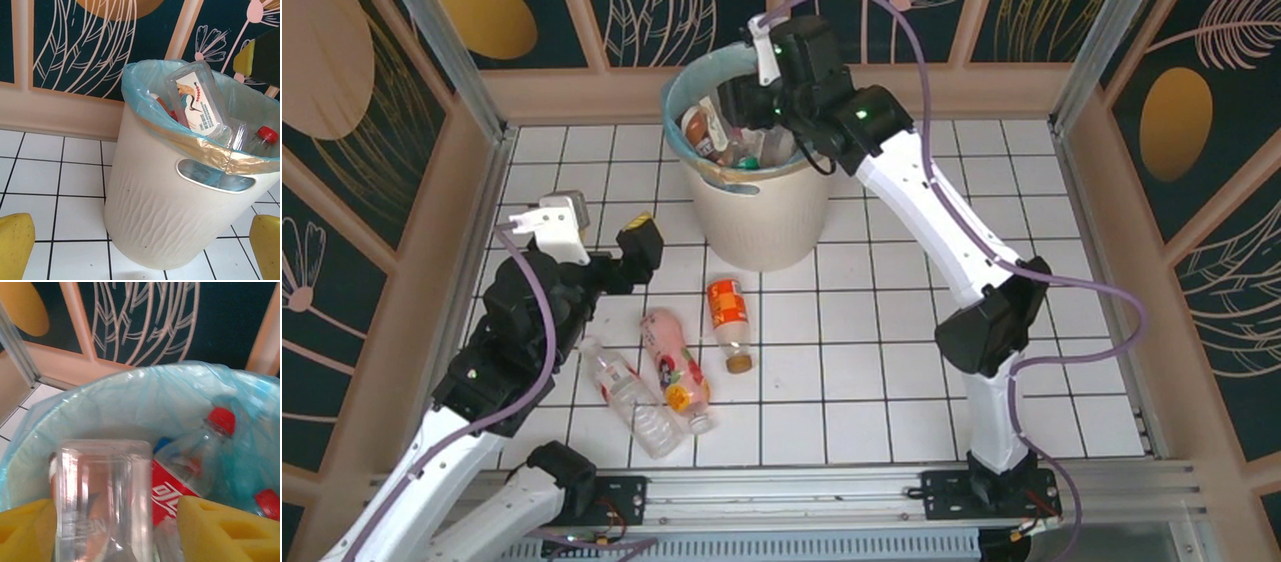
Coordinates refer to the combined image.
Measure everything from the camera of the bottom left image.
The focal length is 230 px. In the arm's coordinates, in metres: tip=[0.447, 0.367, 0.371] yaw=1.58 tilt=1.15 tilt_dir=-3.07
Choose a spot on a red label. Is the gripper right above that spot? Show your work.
Red label: pixel (169, 492)
Spot straight below the gripper: (129, 538)
Gap right in the picture ~ 0.032 m
Gap up in the picture ~ 0.050 m
Picture right, in the arm's axes = (cos(yaw), sin(yaw)) = (cos(1.58), sin(1.58)) = (-0.009, 1.000)
Picture up, in the arm's axes = (-sin(yaw), cos(yaw)) = (-1.000, -0.009)
Move = gap right * picture right + gap up * picture up = 0.032 * (-0.009, 1.000) + 0.050 * (-1.000, -0.009) = (-0.050, 0.032) m
Goal = tip + move = (0.447, 0.367) + (-0.050, 0.032) = (0.397, 0.399) m
Distance to move = sqrt((-0.050)**2 + 0.032**2) = 0.059 m
Lined up (within 0.02 m)? 0.059 >= 0.02, so no
